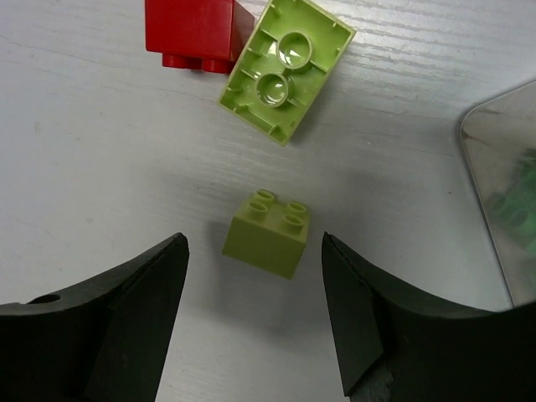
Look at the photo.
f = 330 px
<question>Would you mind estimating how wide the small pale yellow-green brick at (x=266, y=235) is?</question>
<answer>approx. 3.1 cm</answer>
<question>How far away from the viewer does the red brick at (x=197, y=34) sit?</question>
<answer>approx. 11.1 cm</answer>
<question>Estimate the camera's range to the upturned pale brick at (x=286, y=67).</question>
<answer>approx. 11.7 cm</answer>
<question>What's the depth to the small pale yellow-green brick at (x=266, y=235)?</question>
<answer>approx. 13.2 cm</answer>
